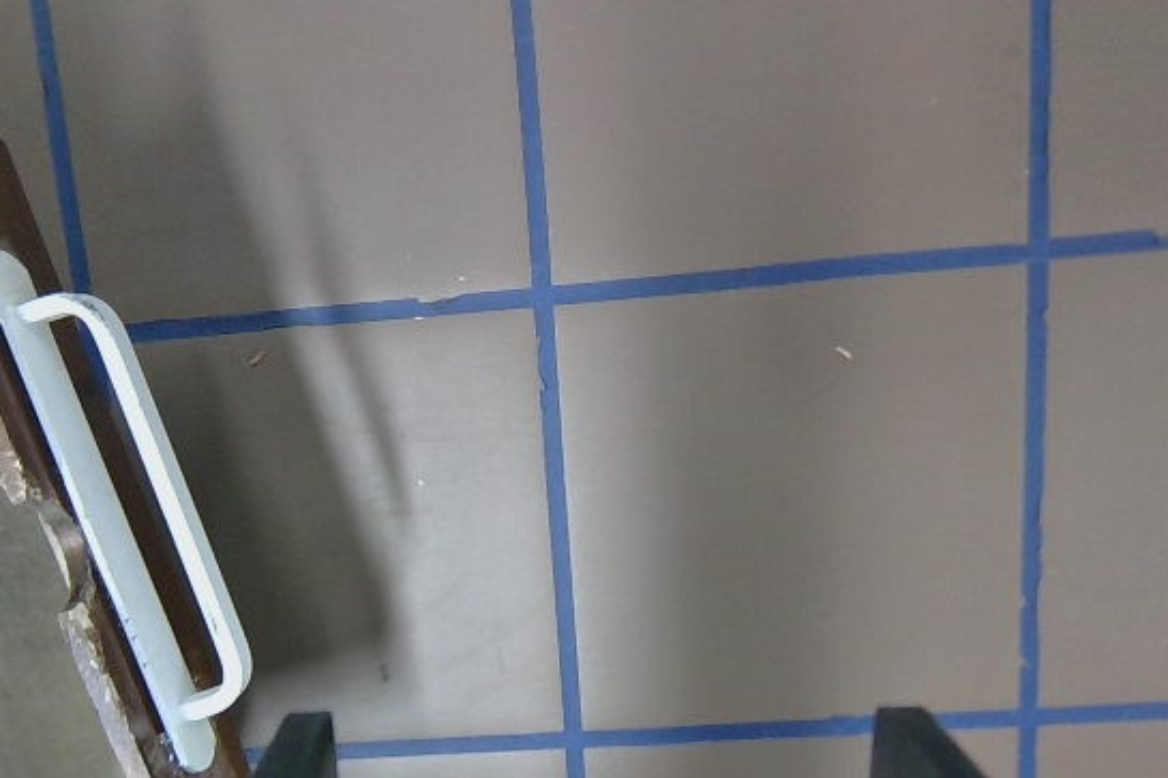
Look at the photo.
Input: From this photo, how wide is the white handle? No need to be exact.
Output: 0.04 metres
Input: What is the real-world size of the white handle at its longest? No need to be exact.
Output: 0.16 metres
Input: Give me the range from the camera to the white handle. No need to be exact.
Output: 0.35 metres
